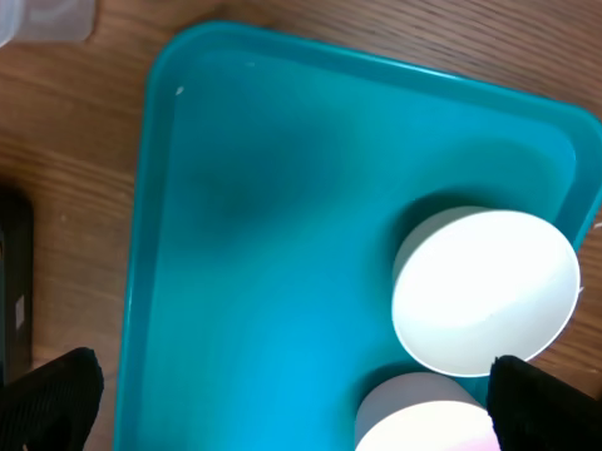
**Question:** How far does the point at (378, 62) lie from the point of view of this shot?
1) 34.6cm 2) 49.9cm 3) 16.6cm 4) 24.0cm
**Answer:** 4) 24.0cm

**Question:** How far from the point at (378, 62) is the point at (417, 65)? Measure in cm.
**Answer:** 2.3cm

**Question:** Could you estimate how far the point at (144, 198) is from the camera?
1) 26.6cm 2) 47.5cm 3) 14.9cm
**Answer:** 1) 26.6cm

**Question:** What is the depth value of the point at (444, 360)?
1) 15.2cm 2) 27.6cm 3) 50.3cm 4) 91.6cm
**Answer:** 2) 27.6cm

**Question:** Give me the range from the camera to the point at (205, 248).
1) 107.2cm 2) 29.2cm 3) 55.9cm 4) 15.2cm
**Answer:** 2) 29.2cm

